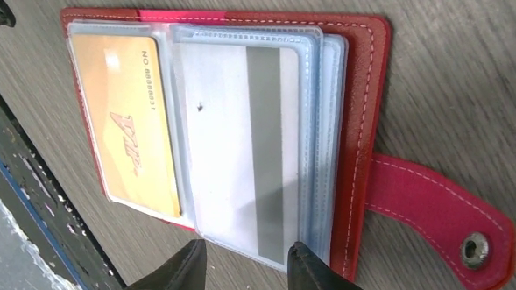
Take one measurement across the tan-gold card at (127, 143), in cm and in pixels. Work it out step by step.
True size ≈ 8.4 cm
Endpoints: (112, 36), (137, 204)
Size in pixels = √((137 − 112)² + (204 − 36)²) = 170 px
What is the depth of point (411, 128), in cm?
11.6
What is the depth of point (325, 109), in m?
0.12
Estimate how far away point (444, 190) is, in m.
0.11
